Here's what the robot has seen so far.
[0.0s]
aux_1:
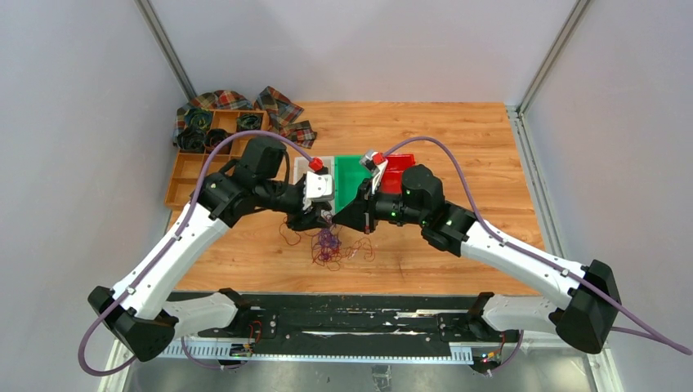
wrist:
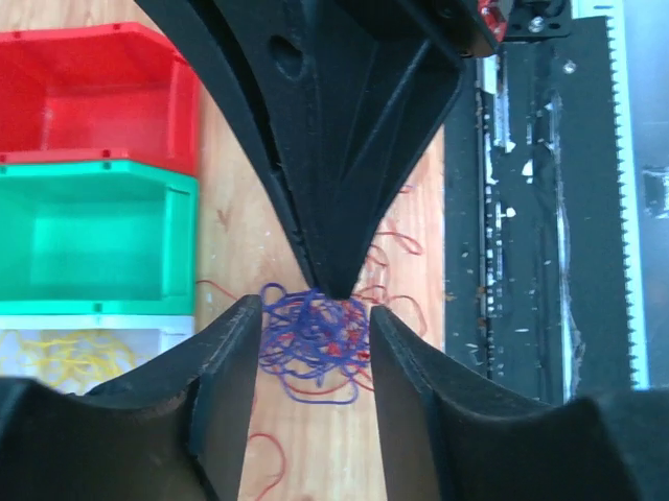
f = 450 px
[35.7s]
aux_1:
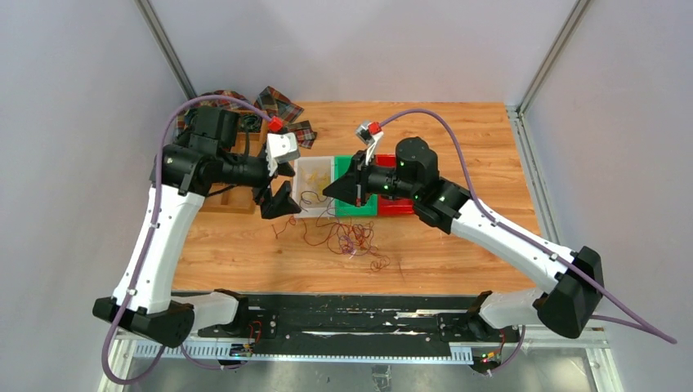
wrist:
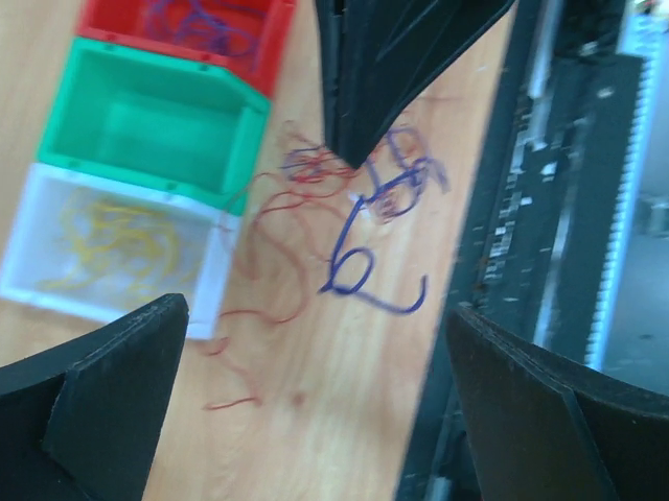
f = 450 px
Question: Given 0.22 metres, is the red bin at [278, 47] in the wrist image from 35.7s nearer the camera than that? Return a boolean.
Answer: False

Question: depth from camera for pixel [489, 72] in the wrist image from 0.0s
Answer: Approximately 0.437 metres.

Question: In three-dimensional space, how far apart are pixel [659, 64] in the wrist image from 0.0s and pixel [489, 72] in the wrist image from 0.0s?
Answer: Approximately 0.153 metres.

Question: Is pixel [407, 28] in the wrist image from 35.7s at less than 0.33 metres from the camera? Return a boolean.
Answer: True

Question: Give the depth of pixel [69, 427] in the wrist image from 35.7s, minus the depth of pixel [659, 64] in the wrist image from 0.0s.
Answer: -0.349 metres.

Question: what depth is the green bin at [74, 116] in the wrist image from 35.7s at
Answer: Approximately 0.409 metres.

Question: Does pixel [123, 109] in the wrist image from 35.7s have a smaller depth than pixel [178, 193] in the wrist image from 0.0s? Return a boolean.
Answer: False

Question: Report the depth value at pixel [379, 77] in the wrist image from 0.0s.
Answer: Approximately 0.120 metres.

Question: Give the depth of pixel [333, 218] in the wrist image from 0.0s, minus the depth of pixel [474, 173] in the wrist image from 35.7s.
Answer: -0.362 metres.

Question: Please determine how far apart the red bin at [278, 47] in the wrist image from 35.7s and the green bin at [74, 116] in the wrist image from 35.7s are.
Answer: Approximately 0.207 metres.

